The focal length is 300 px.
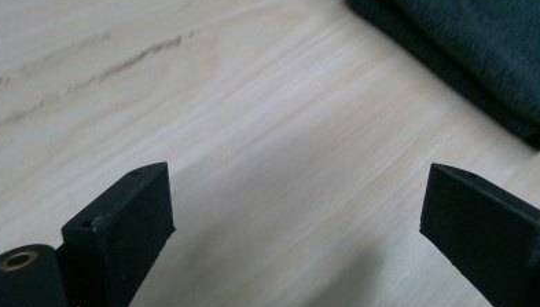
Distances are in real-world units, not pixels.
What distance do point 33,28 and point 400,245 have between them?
21.1 centimetres

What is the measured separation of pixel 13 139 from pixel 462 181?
0.172 meters

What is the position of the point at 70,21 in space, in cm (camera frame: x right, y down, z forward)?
(-10.9, -7.2, 16.3)

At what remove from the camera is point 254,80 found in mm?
151

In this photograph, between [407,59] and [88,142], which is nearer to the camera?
[88,142]

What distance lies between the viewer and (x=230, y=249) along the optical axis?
0.374ft

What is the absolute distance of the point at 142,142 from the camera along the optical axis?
0.132 metres

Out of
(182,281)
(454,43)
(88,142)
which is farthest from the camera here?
(454,43)

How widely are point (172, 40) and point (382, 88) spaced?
11.4 cm

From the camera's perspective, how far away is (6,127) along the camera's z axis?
132 mm

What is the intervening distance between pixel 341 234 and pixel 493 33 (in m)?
0.140

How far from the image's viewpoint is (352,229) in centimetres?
12.0

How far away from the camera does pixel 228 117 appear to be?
140 mm

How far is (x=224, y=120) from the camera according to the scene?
5.51 inches

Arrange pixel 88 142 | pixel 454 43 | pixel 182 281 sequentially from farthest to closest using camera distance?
pixel 454 43 > pixel 88 142 > pixel 182 281

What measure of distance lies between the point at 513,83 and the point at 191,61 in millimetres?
159

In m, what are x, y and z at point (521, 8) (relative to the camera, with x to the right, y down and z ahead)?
(0.147, -0.084, 0.173)

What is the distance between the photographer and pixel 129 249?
6.9 centimetres

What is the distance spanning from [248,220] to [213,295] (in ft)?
0.097

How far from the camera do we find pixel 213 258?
112 mm

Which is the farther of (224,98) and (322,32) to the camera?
(322,32)

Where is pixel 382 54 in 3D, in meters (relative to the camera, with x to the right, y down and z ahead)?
(0.062, -0.054, 0.164)

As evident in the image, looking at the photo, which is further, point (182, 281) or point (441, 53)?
point (441, 53)
